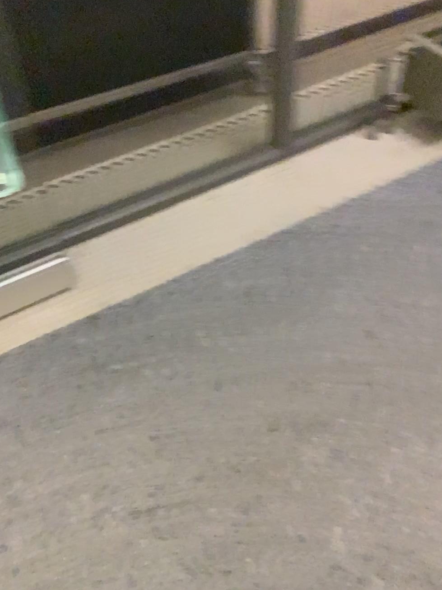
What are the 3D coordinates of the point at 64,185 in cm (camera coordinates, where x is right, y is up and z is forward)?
(-48, 34, 220)

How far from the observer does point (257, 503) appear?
4.74ft

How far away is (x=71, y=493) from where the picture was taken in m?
1.47

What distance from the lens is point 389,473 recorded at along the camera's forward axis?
148 centimetres

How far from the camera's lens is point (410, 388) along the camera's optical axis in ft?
5.30

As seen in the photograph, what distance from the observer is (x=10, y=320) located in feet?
5.84

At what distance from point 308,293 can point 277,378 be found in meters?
0.28

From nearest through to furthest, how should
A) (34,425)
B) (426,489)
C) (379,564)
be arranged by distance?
(379,564), (426,489), (34,425)

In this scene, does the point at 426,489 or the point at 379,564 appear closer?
the point at 379,564

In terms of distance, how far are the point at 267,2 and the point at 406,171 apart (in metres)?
0.69

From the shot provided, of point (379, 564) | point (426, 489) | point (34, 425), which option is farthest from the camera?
point (34, 425)

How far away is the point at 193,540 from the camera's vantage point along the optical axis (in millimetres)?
1397

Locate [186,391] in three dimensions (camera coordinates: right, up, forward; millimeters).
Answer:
(-78, -218, 1628)

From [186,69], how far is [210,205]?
50 cm

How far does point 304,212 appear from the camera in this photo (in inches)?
80.8

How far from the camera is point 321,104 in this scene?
96.7 inches

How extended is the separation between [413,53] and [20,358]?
68.8 inches

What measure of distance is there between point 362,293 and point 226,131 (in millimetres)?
849

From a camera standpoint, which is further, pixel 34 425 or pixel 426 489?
pixel 34 425

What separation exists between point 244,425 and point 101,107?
135cm

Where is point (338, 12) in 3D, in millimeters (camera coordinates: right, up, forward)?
(492, 1180, 2955)

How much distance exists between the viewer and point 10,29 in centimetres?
197
